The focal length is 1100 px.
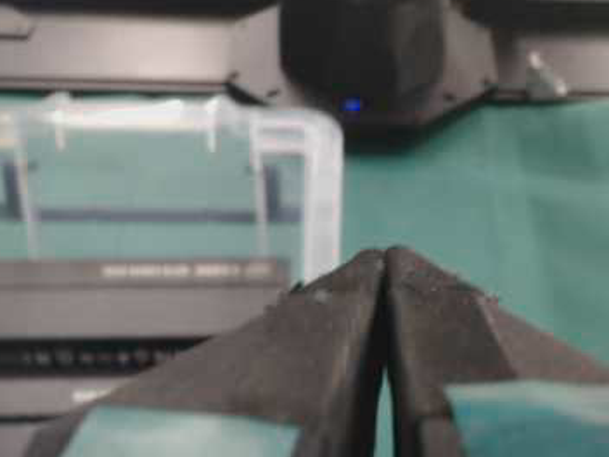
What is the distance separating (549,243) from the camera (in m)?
0.665

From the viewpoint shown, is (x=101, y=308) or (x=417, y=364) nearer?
(x=417, y=364)

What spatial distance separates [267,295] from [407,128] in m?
0.262

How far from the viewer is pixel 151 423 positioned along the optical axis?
10.1 centimetres

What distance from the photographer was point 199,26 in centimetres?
81.4

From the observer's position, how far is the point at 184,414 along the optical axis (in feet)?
0.338

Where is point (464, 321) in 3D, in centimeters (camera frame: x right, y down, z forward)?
(1.9, 1.1, 12.7)

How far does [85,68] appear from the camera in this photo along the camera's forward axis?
2.523 ft

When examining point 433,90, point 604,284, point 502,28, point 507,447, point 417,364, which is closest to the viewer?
point 507,447

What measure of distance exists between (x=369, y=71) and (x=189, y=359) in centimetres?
59.5

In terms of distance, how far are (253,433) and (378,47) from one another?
60.6 centimetres

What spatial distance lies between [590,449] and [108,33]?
2.464 ft

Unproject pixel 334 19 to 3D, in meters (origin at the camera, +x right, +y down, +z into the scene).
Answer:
(0.019, -0.128, 0.678)

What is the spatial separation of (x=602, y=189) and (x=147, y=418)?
2.090ft

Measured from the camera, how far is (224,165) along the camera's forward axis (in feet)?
1.650

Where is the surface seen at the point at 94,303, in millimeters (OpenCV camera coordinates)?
(-88, 32, 467)

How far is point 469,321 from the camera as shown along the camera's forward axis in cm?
12.7

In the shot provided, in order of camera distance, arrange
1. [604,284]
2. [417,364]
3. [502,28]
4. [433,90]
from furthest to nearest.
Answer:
[502,28] → [433,90] → [604,284] → [417,364]

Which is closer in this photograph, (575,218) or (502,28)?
(575,218)

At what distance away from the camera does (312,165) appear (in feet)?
1.560

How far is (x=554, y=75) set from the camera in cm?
75.4

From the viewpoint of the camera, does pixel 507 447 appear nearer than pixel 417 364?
Yes

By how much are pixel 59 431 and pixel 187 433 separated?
12 mm
